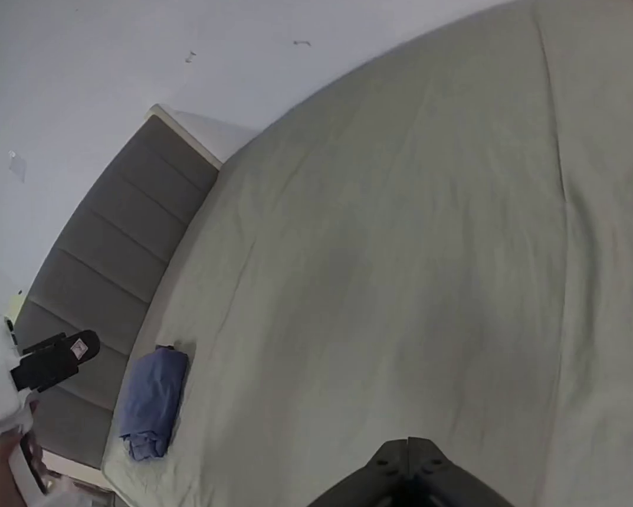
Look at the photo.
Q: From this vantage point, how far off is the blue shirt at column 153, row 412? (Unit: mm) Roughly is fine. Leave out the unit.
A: 488
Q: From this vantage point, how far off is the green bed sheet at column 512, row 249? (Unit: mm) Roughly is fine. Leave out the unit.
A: 255
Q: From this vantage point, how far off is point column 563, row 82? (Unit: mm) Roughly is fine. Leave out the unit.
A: 334
